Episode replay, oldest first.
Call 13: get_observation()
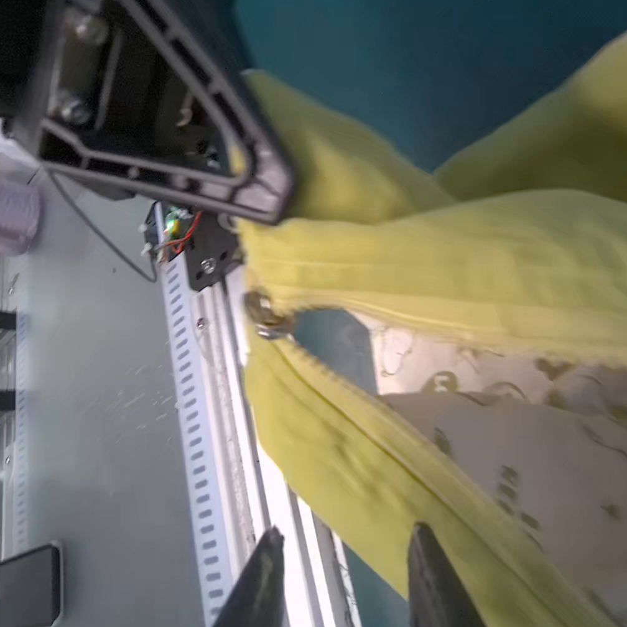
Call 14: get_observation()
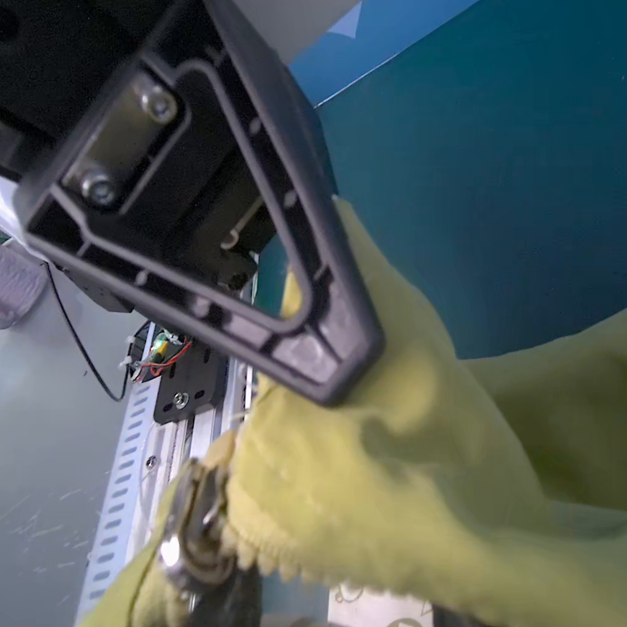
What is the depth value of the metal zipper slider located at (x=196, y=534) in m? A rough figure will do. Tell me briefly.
The metal zipper slider located at (x=196, y=534) sits about 0.07m away.
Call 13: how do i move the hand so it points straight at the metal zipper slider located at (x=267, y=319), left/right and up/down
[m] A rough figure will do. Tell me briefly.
Move 0.02m left and 0.03m up.
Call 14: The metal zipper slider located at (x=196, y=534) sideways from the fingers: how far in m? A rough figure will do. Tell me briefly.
It comes to 0.02m left.
